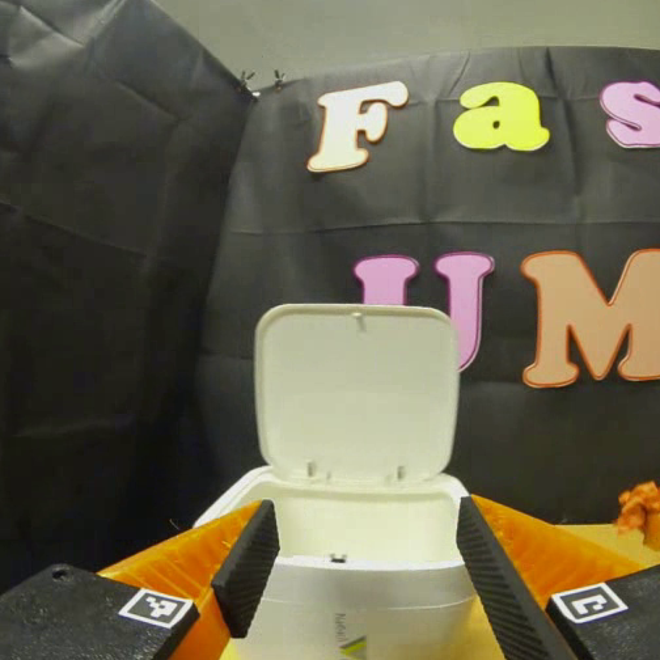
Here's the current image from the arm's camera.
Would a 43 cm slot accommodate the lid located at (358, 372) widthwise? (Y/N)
Y.

